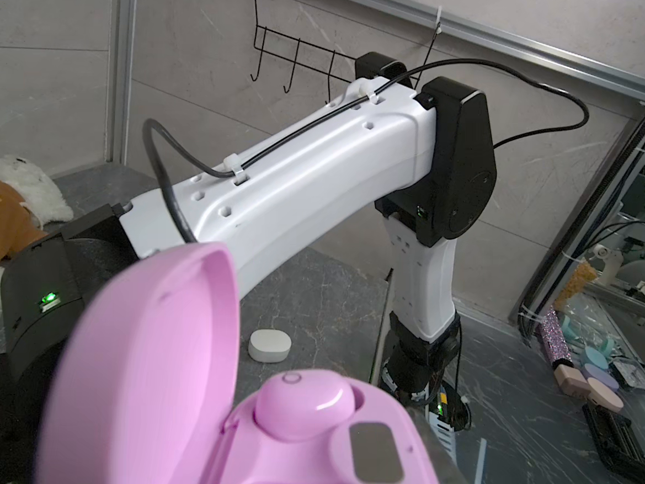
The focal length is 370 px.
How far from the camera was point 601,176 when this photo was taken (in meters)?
0.665

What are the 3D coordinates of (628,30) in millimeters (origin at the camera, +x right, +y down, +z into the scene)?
(493, -319, 581)

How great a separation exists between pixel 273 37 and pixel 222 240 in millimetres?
677

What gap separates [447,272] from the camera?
0.394 metres

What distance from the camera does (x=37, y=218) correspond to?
1.895ft

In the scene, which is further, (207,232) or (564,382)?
(564,382)

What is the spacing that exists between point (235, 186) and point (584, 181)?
732 mm

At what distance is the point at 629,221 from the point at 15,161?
3.353 feet

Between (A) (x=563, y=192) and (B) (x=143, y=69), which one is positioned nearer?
(A) (x=563, y=192)

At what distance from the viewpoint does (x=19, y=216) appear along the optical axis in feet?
1.736

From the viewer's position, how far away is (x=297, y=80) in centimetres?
75.2

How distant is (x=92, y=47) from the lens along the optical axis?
29.97 inches

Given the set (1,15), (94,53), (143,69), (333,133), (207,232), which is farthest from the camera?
(143,69)

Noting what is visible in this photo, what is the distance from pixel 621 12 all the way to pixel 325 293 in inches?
25.73

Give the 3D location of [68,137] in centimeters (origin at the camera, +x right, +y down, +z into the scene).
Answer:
(-54.6, -21.2, 78.9)

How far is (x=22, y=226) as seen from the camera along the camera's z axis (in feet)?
1.740

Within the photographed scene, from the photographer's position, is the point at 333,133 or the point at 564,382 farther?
the point at 564,382

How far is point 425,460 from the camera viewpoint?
0.068 metres

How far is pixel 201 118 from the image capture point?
2.776ft

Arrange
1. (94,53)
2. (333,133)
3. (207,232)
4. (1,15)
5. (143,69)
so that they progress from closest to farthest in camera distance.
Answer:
1. (207,232)
2. (333,133)
3. (1,15)
4. (94,53)
5. (143,69)

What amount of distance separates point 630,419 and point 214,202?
82.8 cm

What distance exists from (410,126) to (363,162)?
0.038 m

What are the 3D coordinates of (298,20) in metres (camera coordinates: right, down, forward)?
(-0.046, -0.405, 0.706)
